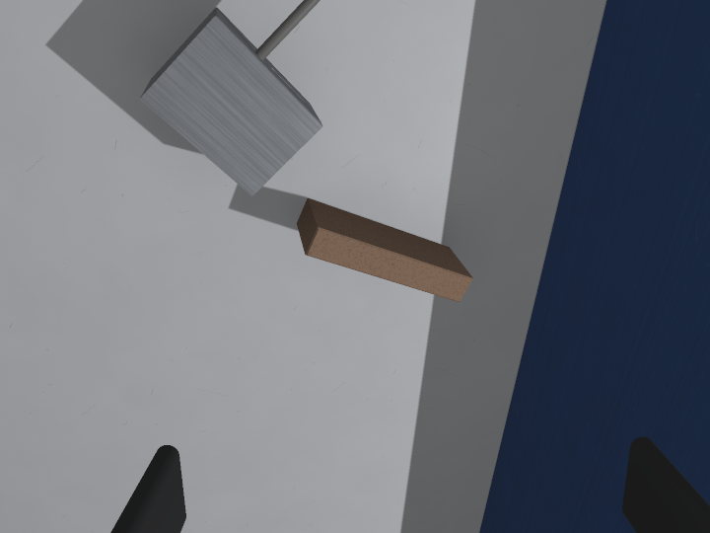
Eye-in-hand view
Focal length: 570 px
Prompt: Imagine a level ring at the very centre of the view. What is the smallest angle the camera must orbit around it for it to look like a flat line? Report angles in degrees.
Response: 59 degrees

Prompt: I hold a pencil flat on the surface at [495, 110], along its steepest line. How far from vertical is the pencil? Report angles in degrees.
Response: 90 degrees

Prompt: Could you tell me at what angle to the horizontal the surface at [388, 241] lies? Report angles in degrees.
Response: 90 degrees

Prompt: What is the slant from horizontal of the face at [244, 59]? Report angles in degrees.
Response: 0 degrees

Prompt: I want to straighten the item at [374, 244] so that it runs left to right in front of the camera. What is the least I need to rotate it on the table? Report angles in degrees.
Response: 25 degrees

